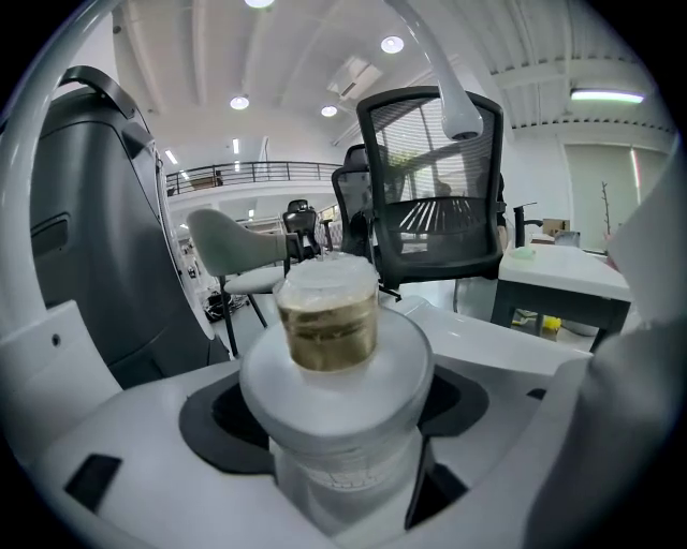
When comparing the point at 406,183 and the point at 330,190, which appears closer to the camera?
the point at 406,183

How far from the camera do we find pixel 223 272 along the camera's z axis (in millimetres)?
552

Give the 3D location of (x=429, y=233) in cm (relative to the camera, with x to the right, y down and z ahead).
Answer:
(29.6, -13.7, 48.7)

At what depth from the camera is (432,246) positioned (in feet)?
1.61

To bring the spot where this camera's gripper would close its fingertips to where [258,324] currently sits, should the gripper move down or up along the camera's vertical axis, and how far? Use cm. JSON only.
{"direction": "down", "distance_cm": 34.0}

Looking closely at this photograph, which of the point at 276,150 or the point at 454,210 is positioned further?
the point at 276,150

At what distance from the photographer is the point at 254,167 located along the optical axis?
4.35m

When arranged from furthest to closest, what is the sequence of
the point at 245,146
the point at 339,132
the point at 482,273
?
the point at 339,132 > the point at 245,146 > the point at 482,273

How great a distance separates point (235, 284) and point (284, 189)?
17.385ft

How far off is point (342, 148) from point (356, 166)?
668.3 centimetres

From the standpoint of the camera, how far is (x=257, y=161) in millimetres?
4500

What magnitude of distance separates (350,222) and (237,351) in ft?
3.51

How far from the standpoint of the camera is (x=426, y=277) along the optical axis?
19.32 inches

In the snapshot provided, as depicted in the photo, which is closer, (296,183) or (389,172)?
(389,172)

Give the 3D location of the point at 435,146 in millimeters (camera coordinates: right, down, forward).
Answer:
(277, -374, 359)

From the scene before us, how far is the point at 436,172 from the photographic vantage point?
15.98 inches

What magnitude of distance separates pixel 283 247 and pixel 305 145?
650.1 centimetres

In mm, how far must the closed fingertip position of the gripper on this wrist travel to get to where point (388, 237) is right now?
468

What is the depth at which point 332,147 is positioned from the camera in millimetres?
5519

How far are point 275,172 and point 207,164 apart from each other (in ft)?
7.62

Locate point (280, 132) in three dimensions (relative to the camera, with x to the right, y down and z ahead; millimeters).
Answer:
(-2044, -4927, 4364)

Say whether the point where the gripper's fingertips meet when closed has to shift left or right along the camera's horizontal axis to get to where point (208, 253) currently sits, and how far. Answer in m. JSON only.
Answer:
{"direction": "left", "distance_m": 0.501}

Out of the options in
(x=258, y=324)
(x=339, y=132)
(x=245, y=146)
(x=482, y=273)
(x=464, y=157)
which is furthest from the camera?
(x=339, y=132)

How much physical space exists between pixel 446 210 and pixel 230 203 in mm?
5793

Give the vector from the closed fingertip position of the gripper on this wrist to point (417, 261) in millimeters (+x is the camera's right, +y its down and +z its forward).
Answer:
(245, -98, 393)

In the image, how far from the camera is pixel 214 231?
0.47m

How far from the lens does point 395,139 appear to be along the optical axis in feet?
1.21
